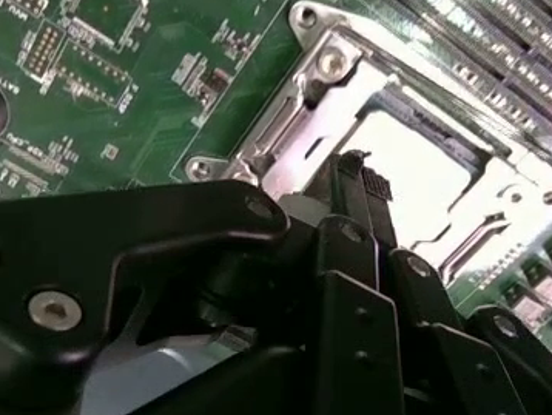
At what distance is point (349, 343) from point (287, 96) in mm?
99

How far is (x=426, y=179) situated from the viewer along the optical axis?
7.07 inches

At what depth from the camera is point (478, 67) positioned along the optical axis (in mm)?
168

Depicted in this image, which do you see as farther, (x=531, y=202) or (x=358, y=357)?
(x=531, y=202)

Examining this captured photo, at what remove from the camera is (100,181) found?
0.194 m

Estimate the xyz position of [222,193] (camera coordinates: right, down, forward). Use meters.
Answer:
(-0.010, -0.003, 0.115)

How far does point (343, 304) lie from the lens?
94 millimetres

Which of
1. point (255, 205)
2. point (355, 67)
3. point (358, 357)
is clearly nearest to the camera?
point (358, 357)

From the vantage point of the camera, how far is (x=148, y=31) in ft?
0.560

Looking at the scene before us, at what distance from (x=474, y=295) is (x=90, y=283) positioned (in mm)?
159

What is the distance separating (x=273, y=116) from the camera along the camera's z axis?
0.573ft

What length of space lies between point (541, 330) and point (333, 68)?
4.90 inches

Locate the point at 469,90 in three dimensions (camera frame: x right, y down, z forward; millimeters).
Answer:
(55, -33, 172)

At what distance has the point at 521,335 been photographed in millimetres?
117

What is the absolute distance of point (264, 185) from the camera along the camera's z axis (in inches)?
7.21

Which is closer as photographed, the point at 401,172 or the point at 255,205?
the point at 255,205

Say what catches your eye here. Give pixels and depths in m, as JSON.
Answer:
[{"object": "cpu", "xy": [426, 164], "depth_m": 0.177}]
